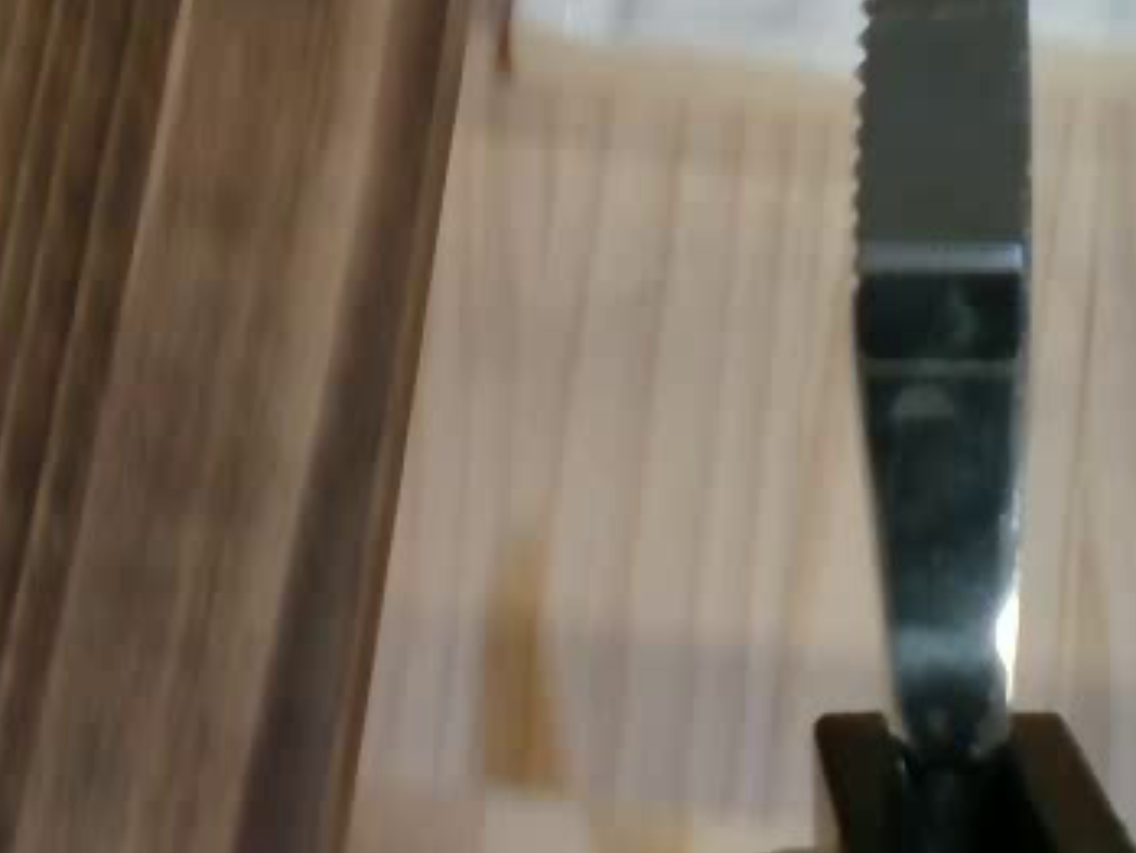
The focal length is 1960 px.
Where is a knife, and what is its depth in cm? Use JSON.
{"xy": [955, 431], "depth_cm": 15.5}
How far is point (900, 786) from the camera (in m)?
0.165
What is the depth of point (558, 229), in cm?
46.2
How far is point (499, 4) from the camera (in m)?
0.478
